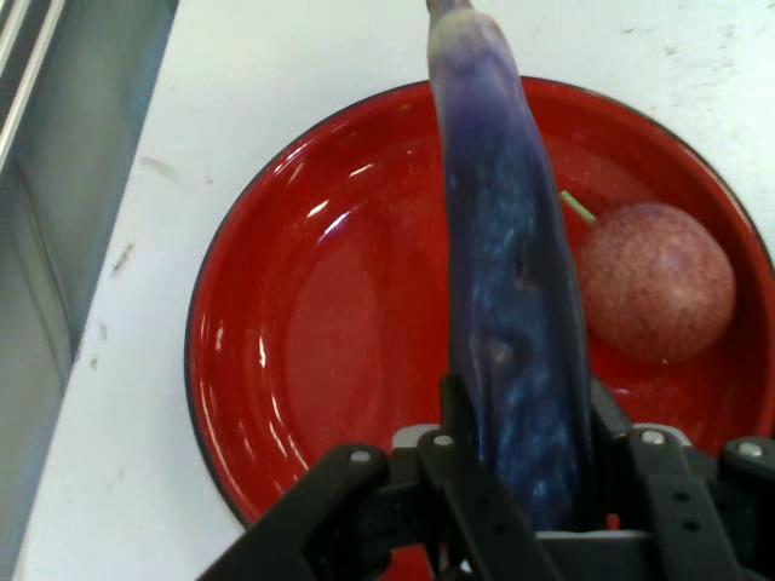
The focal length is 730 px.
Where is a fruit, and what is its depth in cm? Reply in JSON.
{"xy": [654, 282], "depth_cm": 27.3}
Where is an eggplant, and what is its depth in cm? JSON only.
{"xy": [509, 304], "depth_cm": 16.6}
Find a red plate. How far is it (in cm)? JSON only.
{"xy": [316, 340], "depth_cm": 34.4}
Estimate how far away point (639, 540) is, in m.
0.11
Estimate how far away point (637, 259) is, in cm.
27.6
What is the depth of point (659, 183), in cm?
33.3
